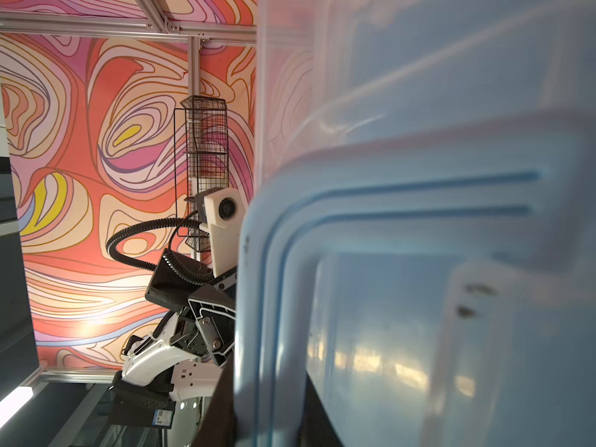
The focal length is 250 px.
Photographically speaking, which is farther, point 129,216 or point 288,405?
point 129,216

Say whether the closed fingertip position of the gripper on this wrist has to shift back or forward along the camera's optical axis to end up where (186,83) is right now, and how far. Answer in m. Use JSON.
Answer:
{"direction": "forward", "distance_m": 0.588}

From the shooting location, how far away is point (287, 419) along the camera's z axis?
61 mm

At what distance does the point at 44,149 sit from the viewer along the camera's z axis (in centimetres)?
63.2

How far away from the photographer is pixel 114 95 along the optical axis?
2.129ft

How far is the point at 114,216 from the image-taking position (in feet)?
2.295

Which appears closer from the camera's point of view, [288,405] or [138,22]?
[288,405]

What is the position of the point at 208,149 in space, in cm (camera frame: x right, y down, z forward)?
(-26.7, -20.4, 70.1)

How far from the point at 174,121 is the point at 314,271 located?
2.585ft

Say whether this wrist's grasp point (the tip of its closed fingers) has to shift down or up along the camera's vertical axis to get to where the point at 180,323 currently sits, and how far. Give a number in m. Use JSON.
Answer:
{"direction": "down", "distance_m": 0.086}

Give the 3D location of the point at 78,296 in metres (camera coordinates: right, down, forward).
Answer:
(-0.717, 0.224, 0.717)

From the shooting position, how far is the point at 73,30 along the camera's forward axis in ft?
1.908

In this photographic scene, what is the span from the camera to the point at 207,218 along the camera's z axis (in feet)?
0.783

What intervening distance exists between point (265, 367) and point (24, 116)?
1007 mm

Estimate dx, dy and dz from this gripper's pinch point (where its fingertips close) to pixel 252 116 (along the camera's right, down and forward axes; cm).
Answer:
(-12.5, -35.1, 64.4)

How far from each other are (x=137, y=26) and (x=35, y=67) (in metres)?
0.315

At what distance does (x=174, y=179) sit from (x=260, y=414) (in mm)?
770

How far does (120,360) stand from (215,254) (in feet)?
2.803

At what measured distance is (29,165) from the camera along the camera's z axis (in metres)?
0.631

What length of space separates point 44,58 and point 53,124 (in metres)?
0.167

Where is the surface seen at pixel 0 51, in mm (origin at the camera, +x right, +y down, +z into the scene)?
(-816, -448, 567)

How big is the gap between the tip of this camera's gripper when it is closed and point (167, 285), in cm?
22.5

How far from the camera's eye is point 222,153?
0.702m

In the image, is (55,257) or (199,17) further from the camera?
(55,257)

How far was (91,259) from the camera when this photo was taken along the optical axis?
2.317 ft
